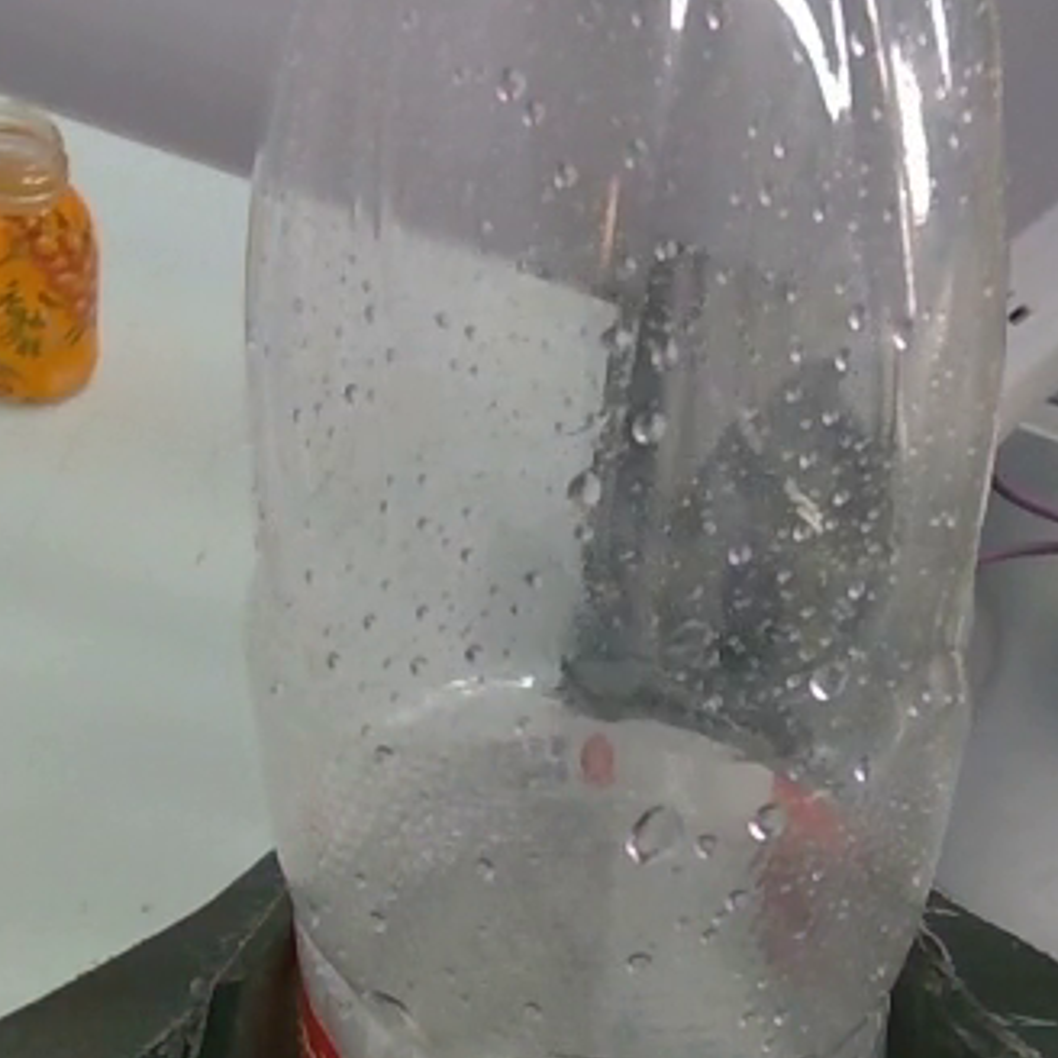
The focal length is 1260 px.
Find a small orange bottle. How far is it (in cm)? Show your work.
Position in the image: (17, 253)
Edges: (16, 104), (16, 401)
Size in the image = 401 - 104 = 297 px
Actual size: about 12.0 cm
Depth = focal length * actual size / size in the image = 1260 * 12.0 / 297 = 50.9 cm
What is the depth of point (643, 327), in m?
0.077
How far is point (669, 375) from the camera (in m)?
0.077
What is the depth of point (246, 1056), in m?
0.097
